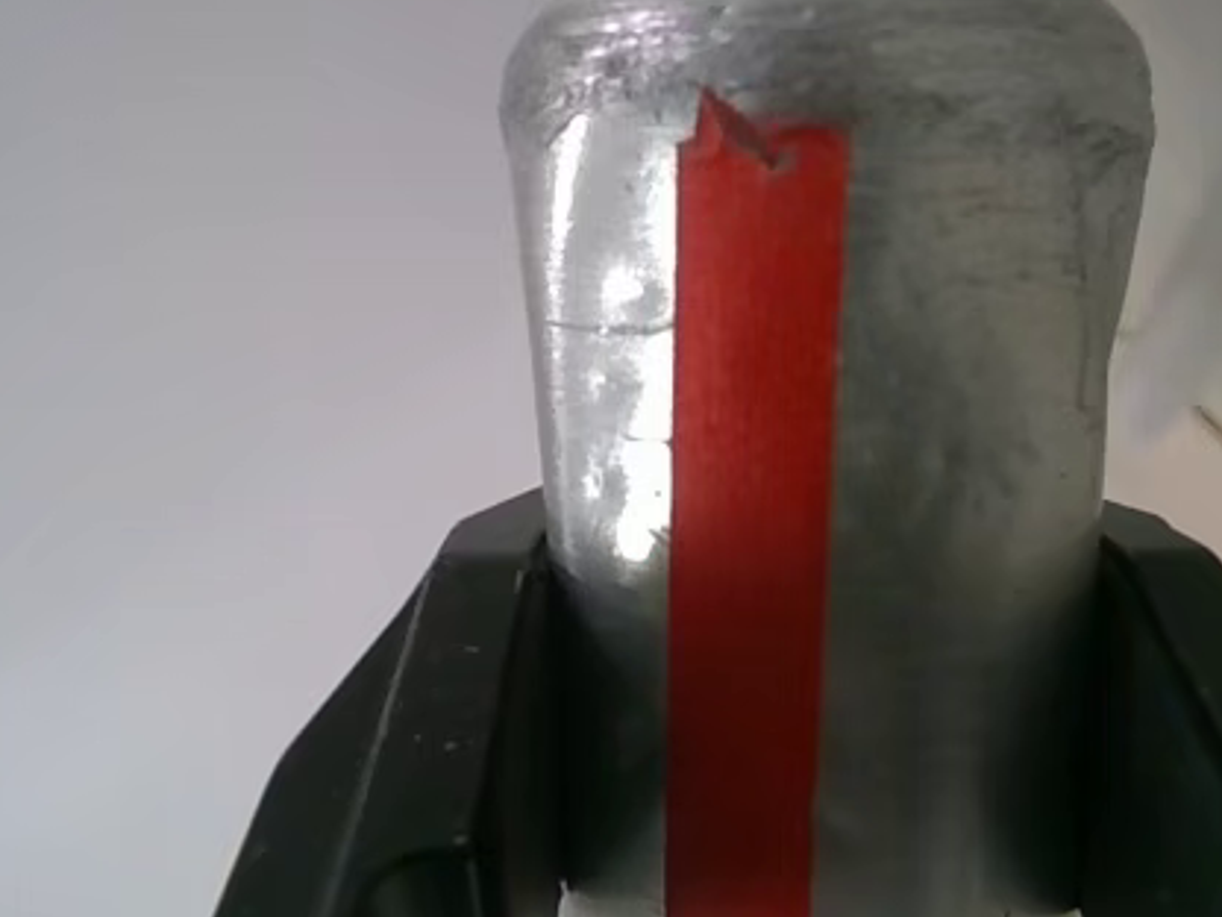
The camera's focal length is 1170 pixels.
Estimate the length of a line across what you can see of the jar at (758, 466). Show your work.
Physical span: about 3.5 cm
Edge pixels: (546, 473), (1104, 456)
Span in the image = sqrt((1104 - 546)^2 + (473 - 456)^2) = 558 px
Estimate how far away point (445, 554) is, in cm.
7.9
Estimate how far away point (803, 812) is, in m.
0.071
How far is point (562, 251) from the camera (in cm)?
7.0
